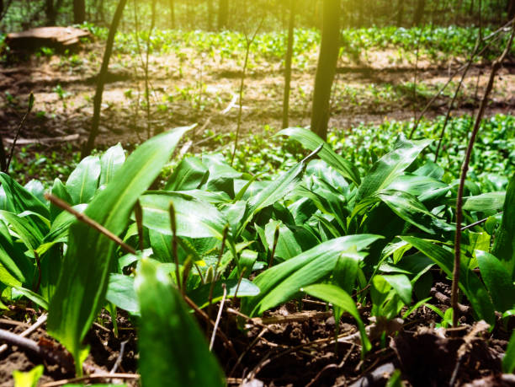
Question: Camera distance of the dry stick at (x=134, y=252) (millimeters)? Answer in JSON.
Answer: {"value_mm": 552}

